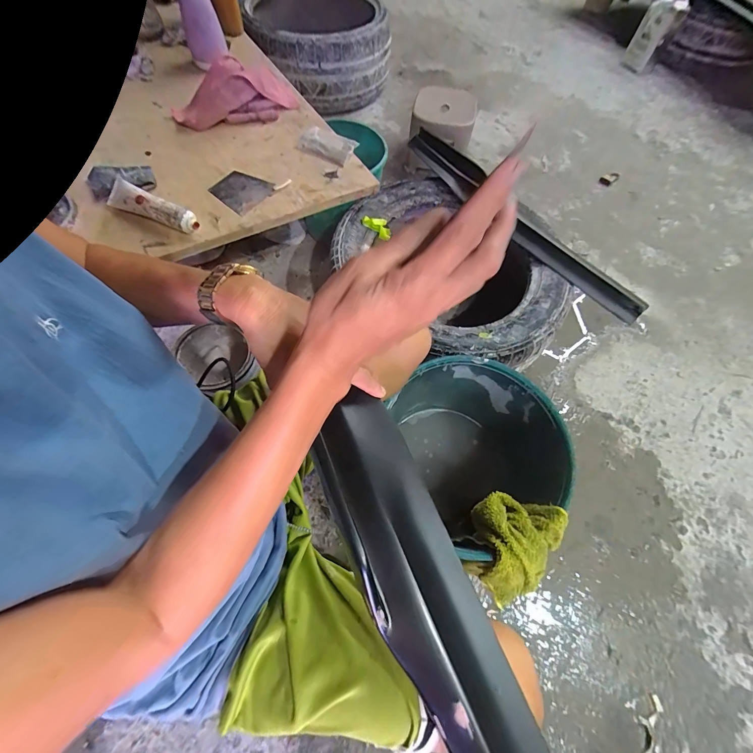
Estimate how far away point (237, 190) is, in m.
0.63
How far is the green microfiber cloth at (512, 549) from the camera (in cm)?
46.6
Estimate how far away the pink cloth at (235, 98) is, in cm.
70.0
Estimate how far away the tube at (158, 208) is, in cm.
56.9
